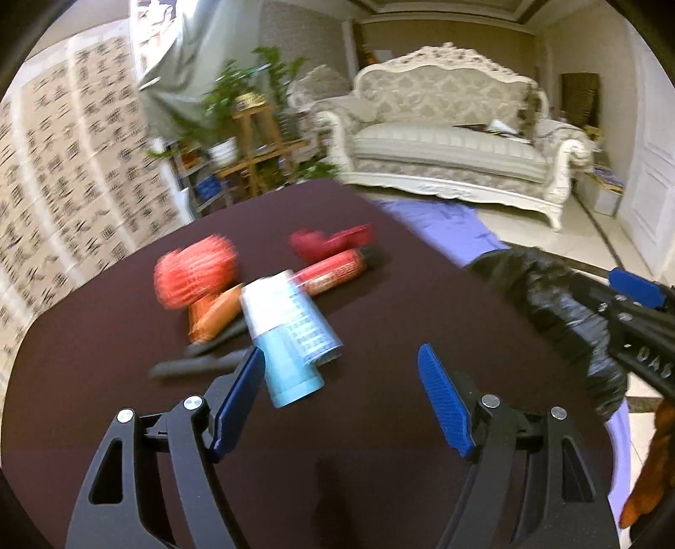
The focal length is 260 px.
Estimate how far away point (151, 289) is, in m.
0.25
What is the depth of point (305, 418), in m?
0.13
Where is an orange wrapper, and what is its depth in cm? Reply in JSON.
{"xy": [211, 317], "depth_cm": 16.5}
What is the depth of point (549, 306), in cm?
29.1
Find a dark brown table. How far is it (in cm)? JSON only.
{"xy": [379, 421], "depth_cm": 12.7}
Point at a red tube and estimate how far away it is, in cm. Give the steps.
Pixel: (333, 271)
Opposite edges: (330, 257), (342, 283)
Size in the image = √((342 - 330)² + (283 - 257)²) = 29 px
Physical size ≈ 2.2 cm
Depth = focal length · physical size / size in the image = 260 · 2.2 / 29 = 19.7 cm
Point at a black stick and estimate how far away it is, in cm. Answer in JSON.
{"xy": [198, 366], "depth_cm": 15.7}
